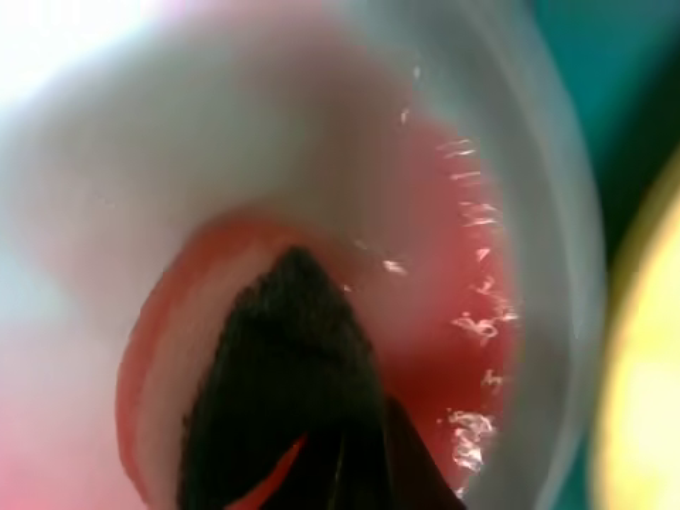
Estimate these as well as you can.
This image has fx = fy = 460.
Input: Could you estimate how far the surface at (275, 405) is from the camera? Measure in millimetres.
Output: 95 millimetres.
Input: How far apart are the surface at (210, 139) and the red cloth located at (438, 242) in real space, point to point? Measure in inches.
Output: 2.0 inches.
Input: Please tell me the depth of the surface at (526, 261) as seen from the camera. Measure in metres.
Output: 0.097 metres.
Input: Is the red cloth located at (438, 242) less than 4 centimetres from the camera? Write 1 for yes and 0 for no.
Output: 0
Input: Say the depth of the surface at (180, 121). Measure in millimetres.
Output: 90 millimetres.
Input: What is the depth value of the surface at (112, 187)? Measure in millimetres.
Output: 93 millimetres.
